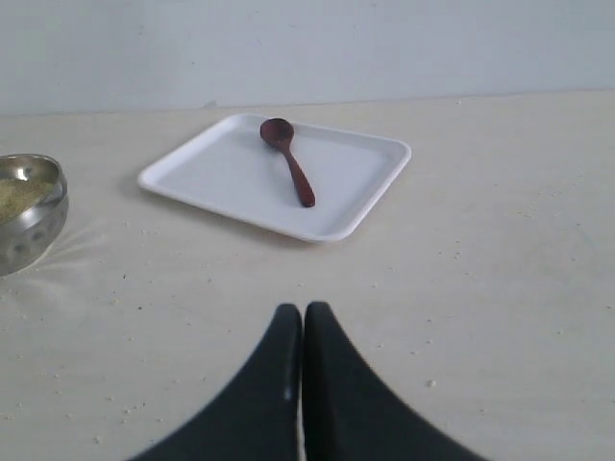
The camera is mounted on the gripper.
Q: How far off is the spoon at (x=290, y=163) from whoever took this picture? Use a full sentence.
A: The depth of the spoon at (x=290, y=163) is 52.1 cm.
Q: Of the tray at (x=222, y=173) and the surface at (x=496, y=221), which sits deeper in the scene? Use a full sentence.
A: Measured from the camera, the farther of the tray at (x=222, y=173) and the surface at (x=496, y=221) is the tray at (x=222, y=173).
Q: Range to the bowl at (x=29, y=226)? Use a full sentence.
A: The bowl at (x=29, y=226) has a depth from the camera of 39.9 cm.
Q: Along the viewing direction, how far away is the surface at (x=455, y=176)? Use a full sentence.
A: In this image, the depth of the surface at (x=455, y=176) is roughly 49.1 cm.
